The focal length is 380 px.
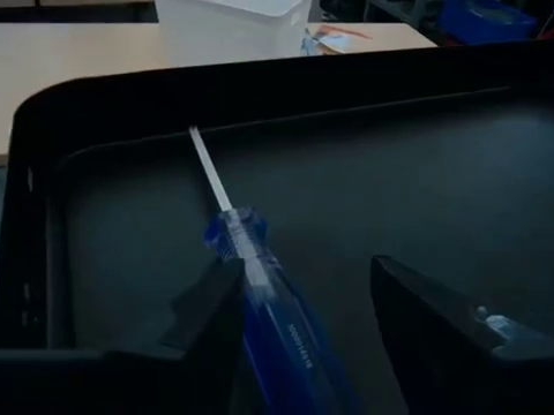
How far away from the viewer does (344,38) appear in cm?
132.3

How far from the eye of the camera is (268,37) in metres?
0.906

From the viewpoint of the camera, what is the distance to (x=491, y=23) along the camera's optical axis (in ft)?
8.492

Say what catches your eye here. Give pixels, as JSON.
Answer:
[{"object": "screwdriver", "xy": [261, 287]}]

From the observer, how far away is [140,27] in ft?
4.060

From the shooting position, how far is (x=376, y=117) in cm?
26.0

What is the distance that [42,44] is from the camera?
42.67 inches

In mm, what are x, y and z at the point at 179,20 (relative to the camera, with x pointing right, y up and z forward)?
(-258, 495, 982)

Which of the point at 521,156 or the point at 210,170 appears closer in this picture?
the point at 210,170

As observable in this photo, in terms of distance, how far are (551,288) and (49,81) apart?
1113 millimetres

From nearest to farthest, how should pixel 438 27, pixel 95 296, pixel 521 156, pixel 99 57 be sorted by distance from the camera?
pixel 95 296
pixel 521 156
pixel 99 57
pixel 438 27

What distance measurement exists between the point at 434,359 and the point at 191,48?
1094 millimetres

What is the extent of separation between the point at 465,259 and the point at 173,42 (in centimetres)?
106.7

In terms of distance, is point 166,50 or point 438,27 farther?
point 438,27

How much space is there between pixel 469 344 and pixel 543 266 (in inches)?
5.11

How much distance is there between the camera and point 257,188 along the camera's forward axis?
18.6cm

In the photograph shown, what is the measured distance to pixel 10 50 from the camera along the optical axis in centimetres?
104.3

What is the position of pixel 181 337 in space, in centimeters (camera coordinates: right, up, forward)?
(-1.6, -2.2, 6.1)
